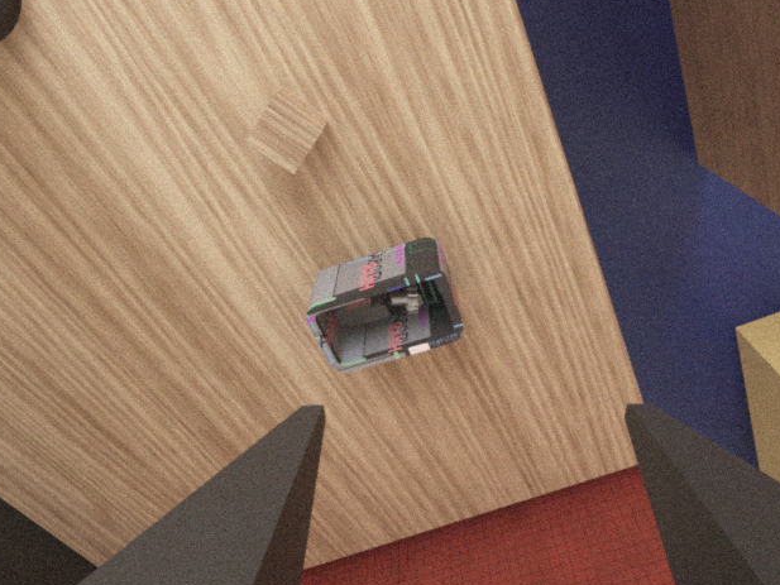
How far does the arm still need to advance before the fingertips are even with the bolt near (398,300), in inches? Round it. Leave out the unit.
11

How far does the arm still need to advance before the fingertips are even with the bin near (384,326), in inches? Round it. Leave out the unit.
12

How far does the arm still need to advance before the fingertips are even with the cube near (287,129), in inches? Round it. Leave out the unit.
11

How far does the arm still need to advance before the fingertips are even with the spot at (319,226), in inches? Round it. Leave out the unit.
12

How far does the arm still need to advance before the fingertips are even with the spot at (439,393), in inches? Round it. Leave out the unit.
12

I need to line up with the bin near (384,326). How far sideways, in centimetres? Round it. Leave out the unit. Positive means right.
-5

